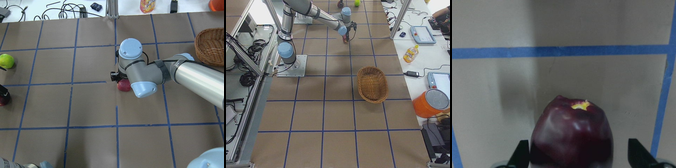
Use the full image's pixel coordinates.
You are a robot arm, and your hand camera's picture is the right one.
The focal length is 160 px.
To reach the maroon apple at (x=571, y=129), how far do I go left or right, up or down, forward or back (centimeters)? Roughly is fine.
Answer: 1cm to the left, 2cm up and 2cm back
